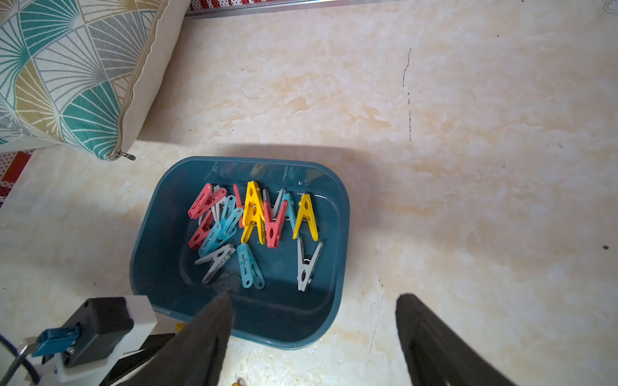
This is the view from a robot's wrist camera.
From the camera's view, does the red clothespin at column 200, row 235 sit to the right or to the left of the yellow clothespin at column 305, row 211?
left
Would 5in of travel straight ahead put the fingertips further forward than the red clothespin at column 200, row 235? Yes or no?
no
